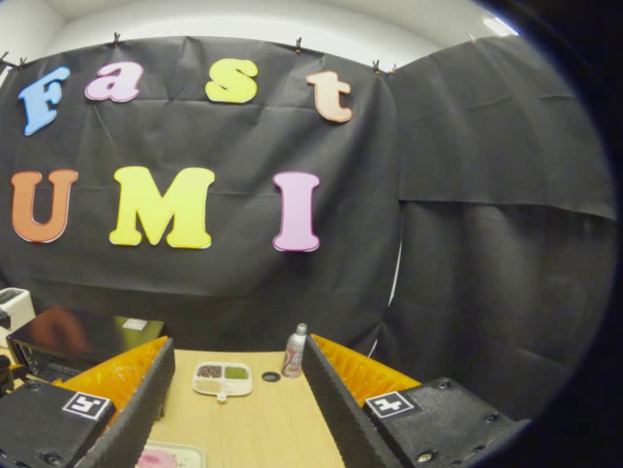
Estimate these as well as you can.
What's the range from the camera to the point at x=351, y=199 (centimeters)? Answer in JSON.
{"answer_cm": 93.3}
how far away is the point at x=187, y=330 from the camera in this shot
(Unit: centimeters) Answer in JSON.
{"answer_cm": 74.4}
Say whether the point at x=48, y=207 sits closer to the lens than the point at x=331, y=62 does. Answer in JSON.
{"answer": true}
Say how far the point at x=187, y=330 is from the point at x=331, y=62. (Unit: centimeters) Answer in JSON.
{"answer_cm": 138.1}
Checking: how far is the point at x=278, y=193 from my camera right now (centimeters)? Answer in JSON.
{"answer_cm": 83.9}
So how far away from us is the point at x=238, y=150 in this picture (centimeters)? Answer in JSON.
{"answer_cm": 79.1}
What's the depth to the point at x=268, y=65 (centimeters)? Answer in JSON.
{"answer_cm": 81.7}
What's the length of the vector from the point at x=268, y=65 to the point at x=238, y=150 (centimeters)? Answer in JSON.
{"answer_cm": 47.3}
